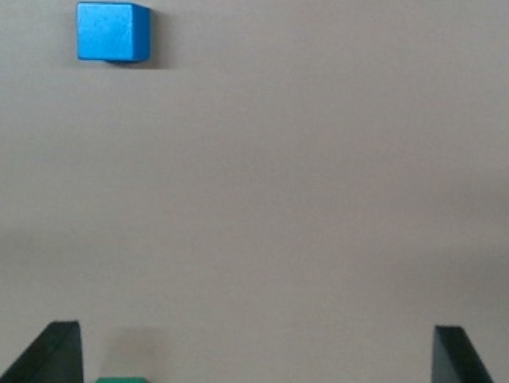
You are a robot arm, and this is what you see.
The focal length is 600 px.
[request] how far to the blue block at (111, 28) from the fingertips
[reply] about 15.5 inches
